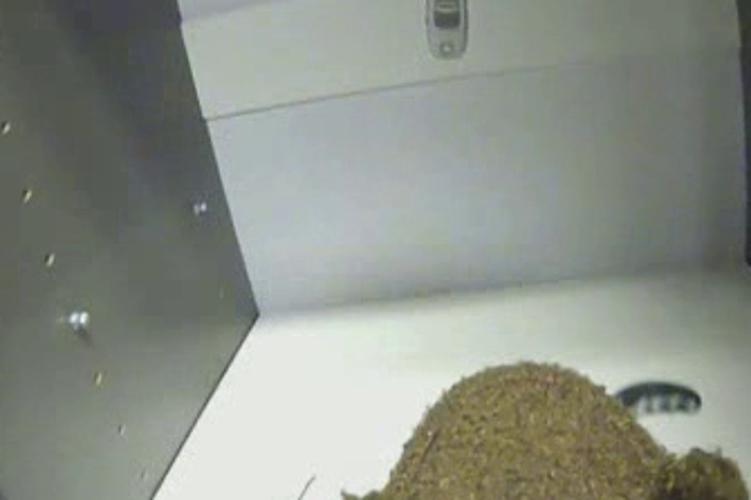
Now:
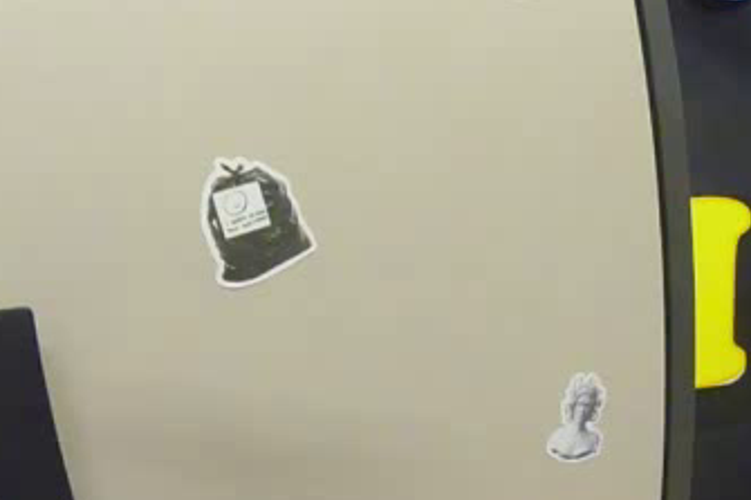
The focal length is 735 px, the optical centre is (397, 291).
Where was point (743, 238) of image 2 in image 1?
out of view
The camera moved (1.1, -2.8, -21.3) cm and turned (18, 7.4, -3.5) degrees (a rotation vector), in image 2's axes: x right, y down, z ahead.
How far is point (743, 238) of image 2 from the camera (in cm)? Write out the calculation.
Same point in image 1: out of view, so can't triangulate
Depth by eye: about 94.1 cm
